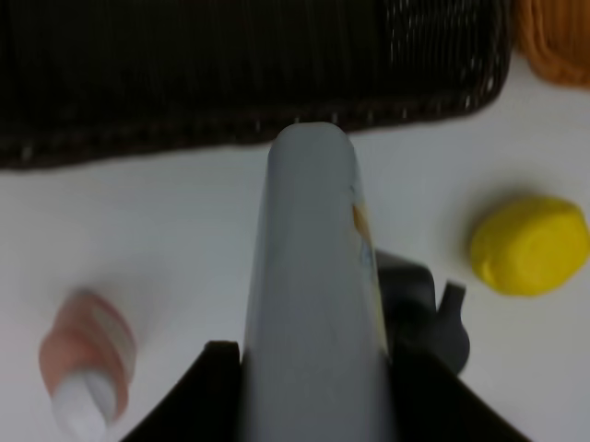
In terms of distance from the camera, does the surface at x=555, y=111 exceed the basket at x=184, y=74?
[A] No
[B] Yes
[B] Yes
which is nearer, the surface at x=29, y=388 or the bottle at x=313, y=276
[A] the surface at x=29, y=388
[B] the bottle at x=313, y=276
[B] the bottle at x=313, y=276
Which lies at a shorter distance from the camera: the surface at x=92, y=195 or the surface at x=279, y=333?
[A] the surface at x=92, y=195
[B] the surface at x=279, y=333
[B] the surface at x=279, y=333
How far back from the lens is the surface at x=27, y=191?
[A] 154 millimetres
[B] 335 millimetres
[B] 335 millimetres
